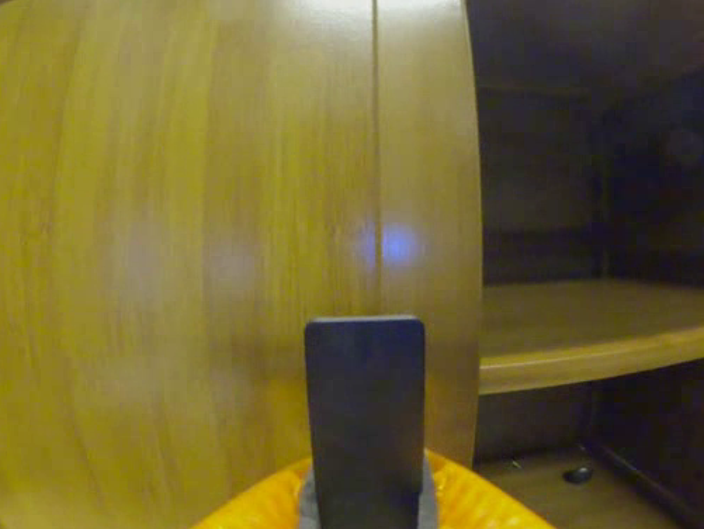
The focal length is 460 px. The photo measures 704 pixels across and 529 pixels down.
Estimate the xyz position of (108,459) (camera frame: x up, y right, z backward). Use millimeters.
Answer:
(-95, -103, -154)

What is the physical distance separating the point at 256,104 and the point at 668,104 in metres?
0.416

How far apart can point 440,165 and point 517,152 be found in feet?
1.272

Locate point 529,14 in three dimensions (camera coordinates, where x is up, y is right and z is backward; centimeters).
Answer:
(19.4, 12.2, -24.8)

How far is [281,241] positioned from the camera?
0.150m

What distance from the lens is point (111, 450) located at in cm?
15.4

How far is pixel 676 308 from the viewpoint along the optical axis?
0.235 metres

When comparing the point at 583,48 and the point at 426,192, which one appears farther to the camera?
the point at 583,48

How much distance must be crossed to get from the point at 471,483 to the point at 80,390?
14.9 centimetres

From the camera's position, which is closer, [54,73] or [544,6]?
[54,73]

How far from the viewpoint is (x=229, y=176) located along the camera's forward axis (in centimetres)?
14.8

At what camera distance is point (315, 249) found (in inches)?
5.95

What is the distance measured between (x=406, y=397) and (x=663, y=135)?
431mm

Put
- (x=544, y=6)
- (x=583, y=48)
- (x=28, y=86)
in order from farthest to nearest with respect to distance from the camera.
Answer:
(x=583, y=48) > (x=544, y=6) > (x=28, y=86)

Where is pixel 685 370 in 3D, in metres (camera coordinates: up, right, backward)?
(-0.124, 0.323, -0.340)

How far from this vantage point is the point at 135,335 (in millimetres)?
150

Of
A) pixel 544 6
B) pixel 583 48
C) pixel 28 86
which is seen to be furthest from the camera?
pixel 583 48

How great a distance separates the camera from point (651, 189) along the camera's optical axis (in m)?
0.395

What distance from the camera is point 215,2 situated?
0.141 meters

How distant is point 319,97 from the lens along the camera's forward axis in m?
0.147

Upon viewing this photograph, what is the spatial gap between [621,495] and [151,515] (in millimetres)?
484

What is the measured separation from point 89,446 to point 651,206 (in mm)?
515

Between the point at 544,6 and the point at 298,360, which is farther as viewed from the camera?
the point at 544,6
